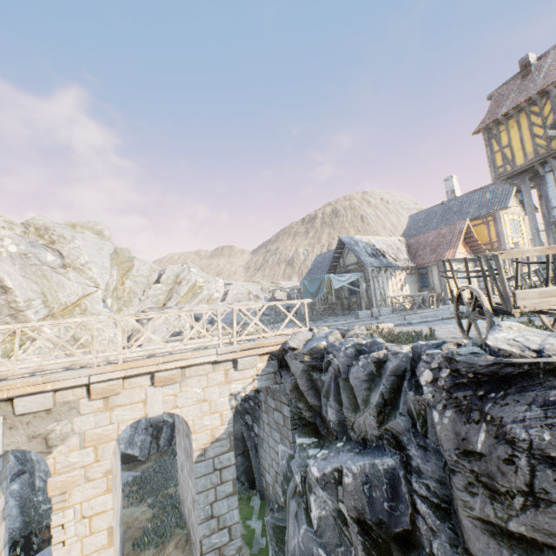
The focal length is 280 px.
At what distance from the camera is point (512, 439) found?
3.21m

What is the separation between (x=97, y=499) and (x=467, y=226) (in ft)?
84.2

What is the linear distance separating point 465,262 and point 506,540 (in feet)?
13.7

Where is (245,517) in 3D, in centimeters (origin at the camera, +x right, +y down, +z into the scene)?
(-118, 870, 1010)

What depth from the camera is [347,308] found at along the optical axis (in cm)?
2281

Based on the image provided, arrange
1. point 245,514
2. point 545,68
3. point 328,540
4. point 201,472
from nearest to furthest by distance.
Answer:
point 328,540, point 201,472, point 245,514, point 545,68

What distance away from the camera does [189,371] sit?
7.71 meters

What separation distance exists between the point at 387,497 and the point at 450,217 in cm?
2727

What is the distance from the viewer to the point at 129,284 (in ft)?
89.0

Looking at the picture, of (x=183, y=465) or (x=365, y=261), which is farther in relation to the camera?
(x=365, y=261)

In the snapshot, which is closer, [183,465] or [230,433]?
[230,433]

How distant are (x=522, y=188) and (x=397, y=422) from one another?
54.5 ft

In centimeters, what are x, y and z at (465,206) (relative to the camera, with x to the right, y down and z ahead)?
(1701, -651, 2527)

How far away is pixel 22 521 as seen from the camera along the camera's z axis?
12727mm

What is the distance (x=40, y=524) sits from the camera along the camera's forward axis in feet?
41.9

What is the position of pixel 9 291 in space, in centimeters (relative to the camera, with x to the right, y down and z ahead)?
(-1788, 90, 1848)

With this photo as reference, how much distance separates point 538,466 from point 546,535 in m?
0.67

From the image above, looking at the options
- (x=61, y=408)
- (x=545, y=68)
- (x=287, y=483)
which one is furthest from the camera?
(x=545, y=68)

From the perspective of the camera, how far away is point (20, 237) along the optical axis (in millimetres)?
21312

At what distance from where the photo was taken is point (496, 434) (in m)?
3.37

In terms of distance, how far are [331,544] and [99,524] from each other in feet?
17.2

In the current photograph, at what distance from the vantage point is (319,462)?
5793mm

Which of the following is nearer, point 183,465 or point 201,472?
point 201,472
